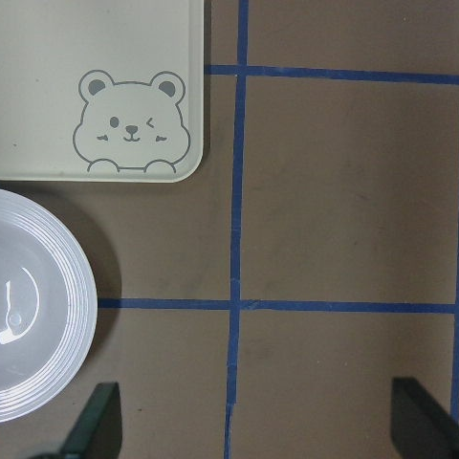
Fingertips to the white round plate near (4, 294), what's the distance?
36.1 cm.
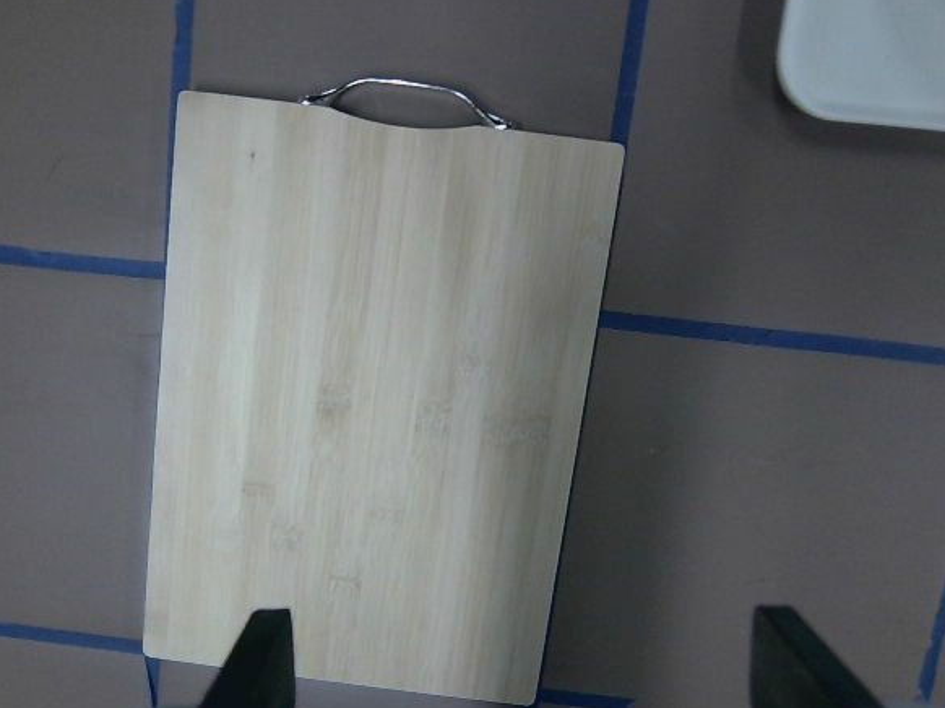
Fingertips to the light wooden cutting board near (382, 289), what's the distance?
28.1 cm.
